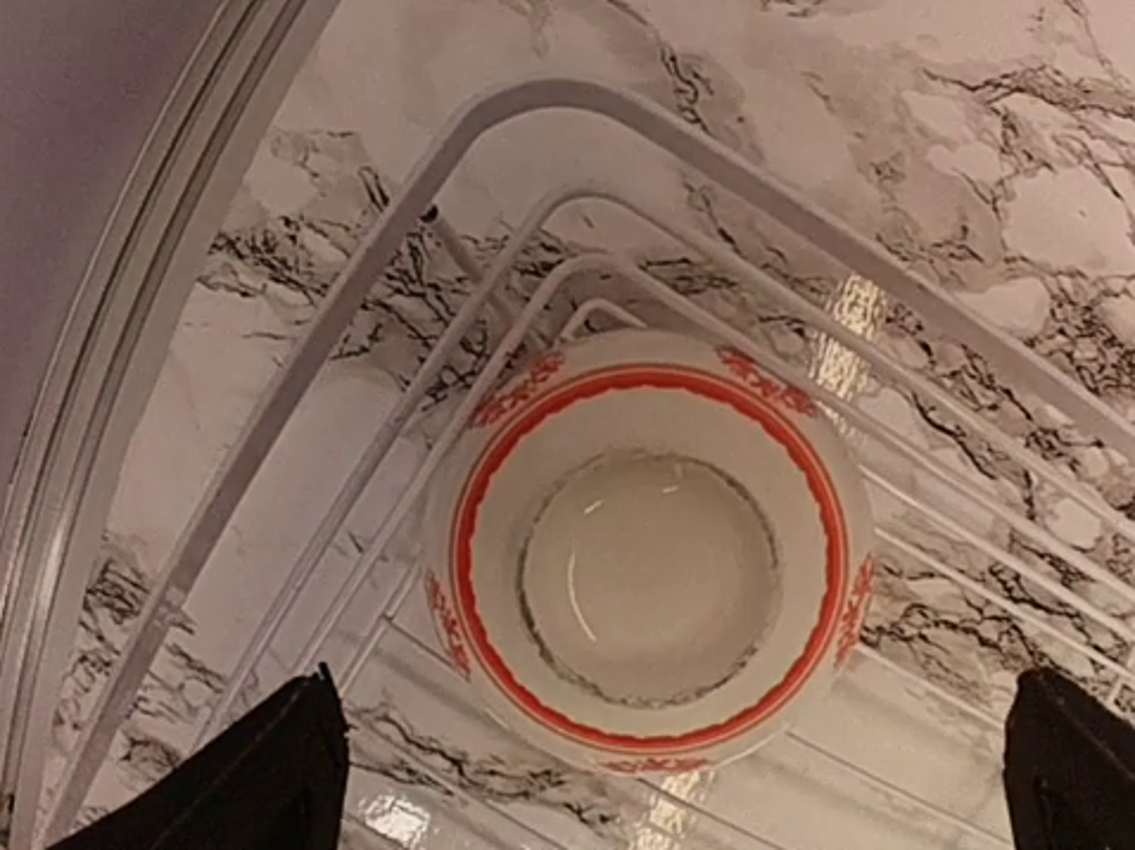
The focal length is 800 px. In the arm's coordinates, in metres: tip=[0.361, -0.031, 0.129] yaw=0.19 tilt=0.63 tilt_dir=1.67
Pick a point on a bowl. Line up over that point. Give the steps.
Bowl: pixel (647, 528)
Where the gripper would land: (659, 655)
Error right in the image ≈ -0.003 m
Error up in the image ≈ 0.023 m
Image right, in the arm's axes = (cos(yaw), sin(yaw)) = (cos(0.19), sin(0.19)) = (0.982, 0.189)
Image up, in the arm's axes = (-sin(yaw), cos(yaw)) = (-0.189, 0.982)
Move = error right · image right + error up · image up = -0.003 · (0.982, 0.189) + 0.023 · (-0.189, 0.982) = (-0.007, 0.022) m
Target = tip + move = (0.361, -0.031) + (-0.007, 0.022) = (0.354, -0.009) m
Distance to move = √((-0.007)² + 0.022²) = 0.023 m
Lined up before moving (within 0.02 m)? 0.023 ≥ 0.02, so no
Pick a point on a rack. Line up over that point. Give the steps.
Rack: pixel (1000, 547)
Where the gripper would land: (659, 655)
Error right in the image ≈ 0.110 m
Error up in the image ≈ 0.004 m
Image right, in the arm's axes = (cos(yaw), sin(yaw)) = (cos(0.19), sin(0.19)) = (0.982, 0.189)
Image up, in the arm's axes = (-sin(yaw), cos(yaw)) = (-0.189, 0.982)
Move = error right · image right + error up · image up = 0.110 · (0.982, 0.189) + 0.004 · (-0.189, 0.982) = (0.107, 0.025) m
Target = tip + move = (0.361, -0.031) + (0.107, 0.025) = (0.468, -0.006) m
Distance to move = √(0.107² + 0.025²) = 0.110 m
Lined up before moving (within 0.02 m)? 0.110 ≥ 0.02, so no
